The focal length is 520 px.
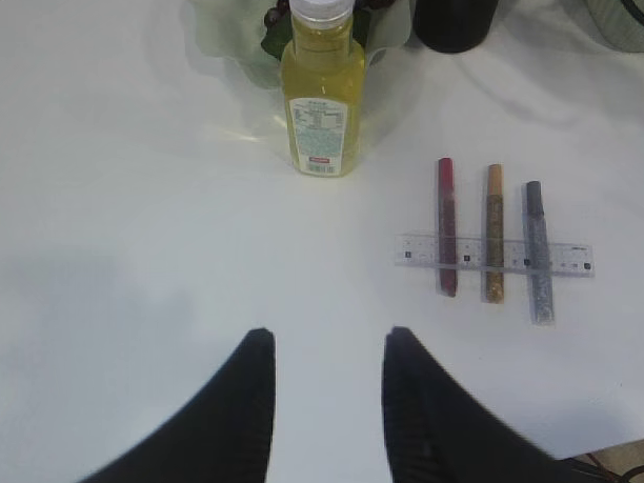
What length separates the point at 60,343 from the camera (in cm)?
43.8

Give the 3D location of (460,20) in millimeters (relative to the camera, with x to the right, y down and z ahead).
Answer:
(132, -211, 492)

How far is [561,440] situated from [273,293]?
0.255 m

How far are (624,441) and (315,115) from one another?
1.134 feet

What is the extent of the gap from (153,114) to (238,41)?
0.114 metres

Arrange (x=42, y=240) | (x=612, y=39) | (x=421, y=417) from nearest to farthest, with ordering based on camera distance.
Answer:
(x=421, y=417) < (x=42, y=240) < (x=612, y=39)

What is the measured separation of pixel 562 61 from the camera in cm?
52.6

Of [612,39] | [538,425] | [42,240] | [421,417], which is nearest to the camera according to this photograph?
[421,417]

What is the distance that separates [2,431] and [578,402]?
455 mm

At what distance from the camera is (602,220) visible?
1.532 ft

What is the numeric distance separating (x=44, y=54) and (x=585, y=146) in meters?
0.551

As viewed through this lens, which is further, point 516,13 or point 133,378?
point 516,13

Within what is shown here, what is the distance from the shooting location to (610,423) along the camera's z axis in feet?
1.349

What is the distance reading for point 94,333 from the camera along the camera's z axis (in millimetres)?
440

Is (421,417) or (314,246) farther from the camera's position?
(314,246)

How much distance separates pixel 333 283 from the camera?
0.452m

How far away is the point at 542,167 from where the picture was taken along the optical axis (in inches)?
19.13

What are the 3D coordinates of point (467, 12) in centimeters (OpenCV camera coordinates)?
(13.6, -21.4, 48.1)

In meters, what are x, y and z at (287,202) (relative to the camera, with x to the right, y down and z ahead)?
(-0.032, -0.036, 0.478)

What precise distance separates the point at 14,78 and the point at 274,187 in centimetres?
29.8

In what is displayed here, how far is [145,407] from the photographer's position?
42.0 centimetres

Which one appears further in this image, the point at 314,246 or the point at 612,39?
the point at 612,39

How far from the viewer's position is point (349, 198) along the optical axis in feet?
1.570
